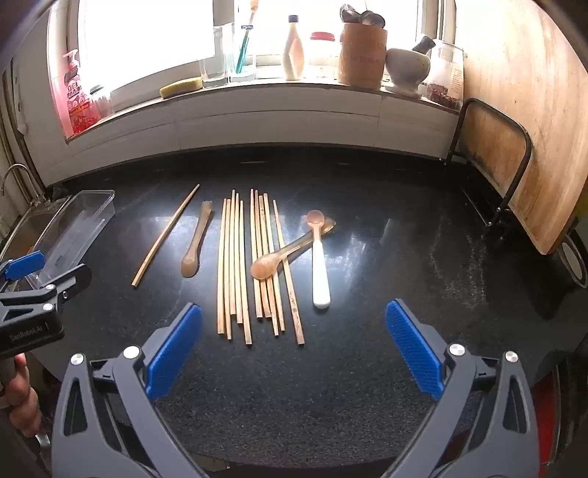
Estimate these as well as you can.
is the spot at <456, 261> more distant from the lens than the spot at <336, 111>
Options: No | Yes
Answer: No
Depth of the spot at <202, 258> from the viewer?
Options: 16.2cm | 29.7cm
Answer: 29.7cm
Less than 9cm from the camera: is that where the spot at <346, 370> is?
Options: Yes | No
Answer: No
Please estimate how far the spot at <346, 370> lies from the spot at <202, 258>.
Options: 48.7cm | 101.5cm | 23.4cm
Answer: 23.4cm
